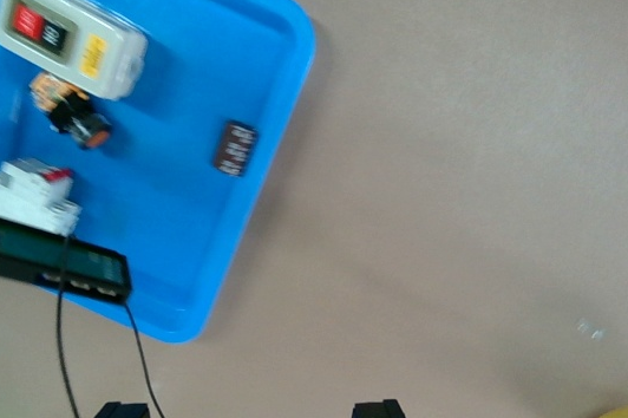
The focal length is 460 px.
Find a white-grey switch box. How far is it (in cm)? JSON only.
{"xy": [69, 34], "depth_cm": 34.4}
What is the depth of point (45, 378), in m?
0.54
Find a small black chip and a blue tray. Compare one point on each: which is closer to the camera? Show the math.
Small black chip: at (236, 147), depth ≈ 38.3 cm
Blue tray: at (190, 224), depth ≈ 44.4 cm
Comparison: 38.3 < 44.4
Answer: small black chip
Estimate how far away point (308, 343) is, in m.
0.48
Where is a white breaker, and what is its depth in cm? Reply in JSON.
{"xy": [27, 195], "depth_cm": 41.6}
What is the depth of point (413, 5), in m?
0.35
